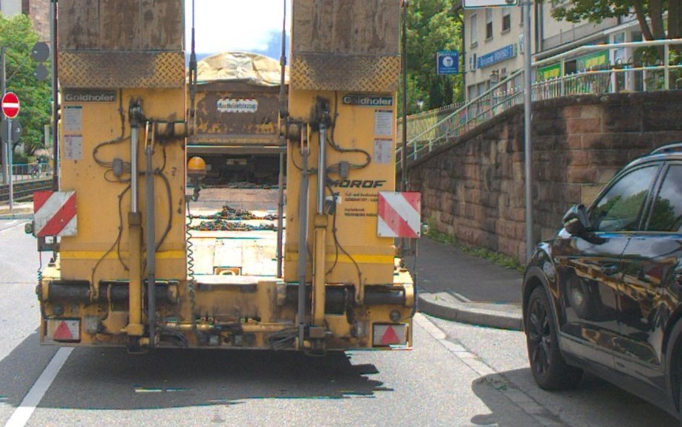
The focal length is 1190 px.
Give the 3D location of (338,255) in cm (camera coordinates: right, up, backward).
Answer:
(-2, -26, -789)

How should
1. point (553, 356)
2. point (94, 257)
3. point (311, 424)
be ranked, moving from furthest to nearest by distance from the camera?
point (553, 356)
point (94, 257)
point (311, 424)

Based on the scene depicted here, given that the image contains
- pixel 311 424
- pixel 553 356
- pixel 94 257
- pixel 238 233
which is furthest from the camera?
pixel 238 233

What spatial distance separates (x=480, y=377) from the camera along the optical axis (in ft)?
27.7

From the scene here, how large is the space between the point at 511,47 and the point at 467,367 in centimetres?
3998

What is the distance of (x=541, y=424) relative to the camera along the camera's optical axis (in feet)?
23.6

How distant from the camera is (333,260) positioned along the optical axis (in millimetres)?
7822

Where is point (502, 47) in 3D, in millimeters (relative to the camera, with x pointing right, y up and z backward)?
(6594, 6496, -49558)

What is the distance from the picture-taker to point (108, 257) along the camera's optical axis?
7724 mm

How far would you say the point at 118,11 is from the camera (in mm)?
7364

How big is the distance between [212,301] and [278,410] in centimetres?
92

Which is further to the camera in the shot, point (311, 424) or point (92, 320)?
point (92, 320)

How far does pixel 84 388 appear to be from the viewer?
7799mm

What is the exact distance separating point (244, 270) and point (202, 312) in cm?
40

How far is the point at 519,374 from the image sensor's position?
8632 mm

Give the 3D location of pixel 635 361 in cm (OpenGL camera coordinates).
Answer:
(159, -76, -668)

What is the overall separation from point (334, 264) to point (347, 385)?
879 millimetres

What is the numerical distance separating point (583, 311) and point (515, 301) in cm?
421

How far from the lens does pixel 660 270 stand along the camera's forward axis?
8068 mm

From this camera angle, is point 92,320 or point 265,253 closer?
point 92,320

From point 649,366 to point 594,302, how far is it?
84 centimetres

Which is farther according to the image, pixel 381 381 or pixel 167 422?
pixel 381 381

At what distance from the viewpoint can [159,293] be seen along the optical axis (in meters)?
7.74
